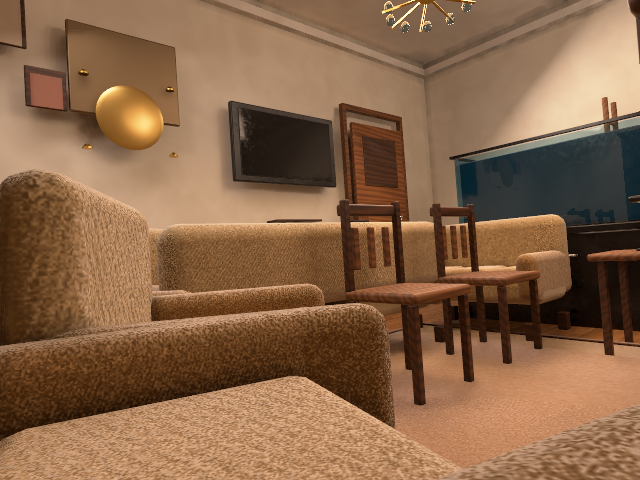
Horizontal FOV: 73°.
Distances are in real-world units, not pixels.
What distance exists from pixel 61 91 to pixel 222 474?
9.793ft

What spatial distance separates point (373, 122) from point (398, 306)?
262.6 cm

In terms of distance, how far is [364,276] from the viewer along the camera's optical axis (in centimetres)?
248.6

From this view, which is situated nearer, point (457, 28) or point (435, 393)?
point (435, 393)

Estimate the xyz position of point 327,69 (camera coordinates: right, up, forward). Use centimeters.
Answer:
(7.7, 174.5, 440.3)

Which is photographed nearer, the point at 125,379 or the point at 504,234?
the point at 125,379

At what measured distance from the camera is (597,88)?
404.7 cm

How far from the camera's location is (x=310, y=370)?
758 mm

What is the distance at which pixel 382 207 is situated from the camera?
7.710ft

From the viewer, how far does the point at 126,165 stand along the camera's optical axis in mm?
3054

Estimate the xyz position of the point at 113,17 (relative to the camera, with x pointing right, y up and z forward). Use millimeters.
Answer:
(-1470, 1584, 3062)

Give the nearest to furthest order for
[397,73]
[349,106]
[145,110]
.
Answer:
[145,110] < [349,106] < [397,73]

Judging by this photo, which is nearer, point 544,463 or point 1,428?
point 544,463

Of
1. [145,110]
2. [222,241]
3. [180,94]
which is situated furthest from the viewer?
[180,94]

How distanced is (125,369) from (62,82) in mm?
2734

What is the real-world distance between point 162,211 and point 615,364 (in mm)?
2993

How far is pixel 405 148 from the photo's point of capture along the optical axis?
16.934ft

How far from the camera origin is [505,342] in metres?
2.363

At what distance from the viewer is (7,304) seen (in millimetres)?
704

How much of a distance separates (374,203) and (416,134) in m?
1.393

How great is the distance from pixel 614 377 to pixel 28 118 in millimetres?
3563

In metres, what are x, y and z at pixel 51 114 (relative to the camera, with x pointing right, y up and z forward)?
(-1.730, 0.809, 2.773)

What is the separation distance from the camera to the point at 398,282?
2.406 m
